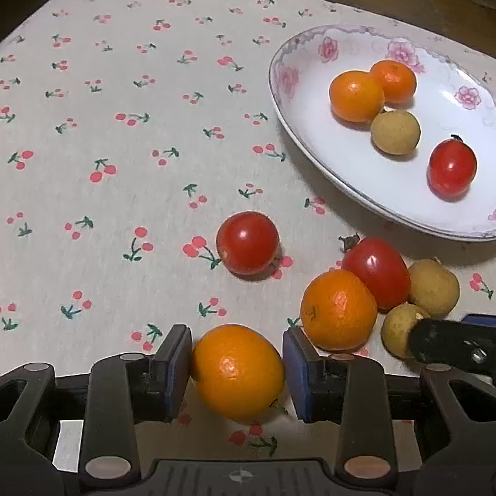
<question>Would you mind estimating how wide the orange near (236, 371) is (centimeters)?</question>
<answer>Probably around 3.2 centimeters.</answer>
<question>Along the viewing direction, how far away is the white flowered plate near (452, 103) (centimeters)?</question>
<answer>Around 29.9 centimeters.</answer>
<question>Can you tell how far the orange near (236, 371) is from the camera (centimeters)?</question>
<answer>I'd say 13.7 centimeters.</answer>
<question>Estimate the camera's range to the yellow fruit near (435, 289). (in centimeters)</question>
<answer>Its depth is about 19.8 centimeters.</answer>
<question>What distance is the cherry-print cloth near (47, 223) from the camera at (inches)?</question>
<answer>It's about 8.0 inches away.</answer>
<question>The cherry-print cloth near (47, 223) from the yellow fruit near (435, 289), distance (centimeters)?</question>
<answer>It comes to 19.3 centimeters.</answer>
